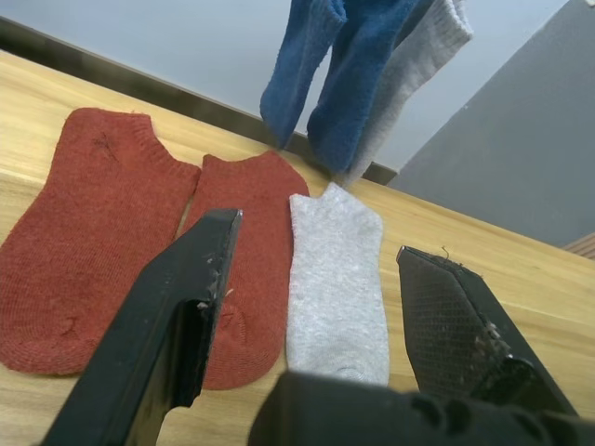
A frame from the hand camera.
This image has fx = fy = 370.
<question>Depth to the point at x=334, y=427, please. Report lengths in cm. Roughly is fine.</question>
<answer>approximately 4 centimetres</answer>
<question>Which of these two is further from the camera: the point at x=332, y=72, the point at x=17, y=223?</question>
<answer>the point at x=332, y=72</answer>
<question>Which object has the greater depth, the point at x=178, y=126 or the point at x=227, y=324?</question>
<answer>the point at x=178, y=126</answer>
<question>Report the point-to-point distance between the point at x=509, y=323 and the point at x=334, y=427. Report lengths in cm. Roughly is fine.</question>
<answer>approximately 4 centimetres</answer>
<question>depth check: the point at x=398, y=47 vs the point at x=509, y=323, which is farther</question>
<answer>the point at x=398, y=47</answer>
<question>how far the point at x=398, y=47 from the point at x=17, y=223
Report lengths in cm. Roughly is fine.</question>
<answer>approximately 27 centimetres</answer>
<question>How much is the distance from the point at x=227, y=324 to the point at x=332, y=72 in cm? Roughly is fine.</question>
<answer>approximately 21 centimetres</answer>
